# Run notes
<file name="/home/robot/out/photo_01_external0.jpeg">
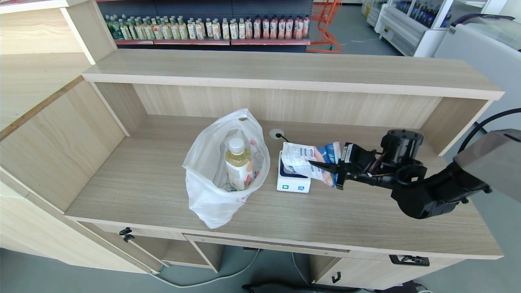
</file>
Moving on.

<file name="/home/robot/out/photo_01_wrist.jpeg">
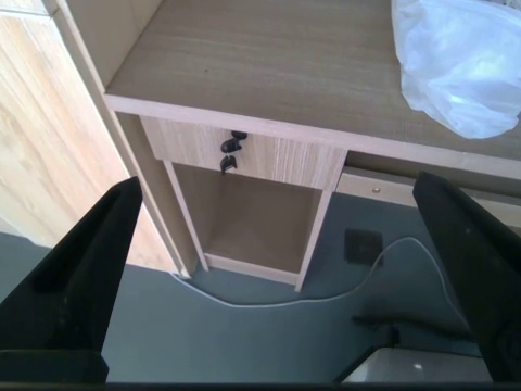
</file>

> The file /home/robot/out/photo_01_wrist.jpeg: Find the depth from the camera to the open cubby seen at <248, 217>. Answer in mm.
The open cubby seen at <248, 217> sits about 1040 millimetres away.
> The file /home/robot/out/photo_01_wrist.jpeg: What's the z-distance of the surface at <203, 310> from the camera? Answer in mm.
I'd estimate 1026 millimetres.
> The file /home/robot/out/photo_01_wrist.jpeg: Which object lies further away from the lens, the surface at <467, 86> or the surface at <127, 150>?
Farther: the surface at <127, 150>
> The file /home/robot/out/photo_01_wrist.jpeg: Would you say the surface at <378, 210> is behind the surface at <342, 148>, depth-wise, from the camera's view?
Yes
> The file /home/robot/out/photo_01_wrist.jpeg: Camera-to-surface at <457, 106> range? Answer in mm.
About 383 millimetres.
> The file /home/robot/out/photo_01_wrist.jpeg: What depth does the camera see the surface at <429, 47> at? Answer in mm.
396 millimetres, roughly.
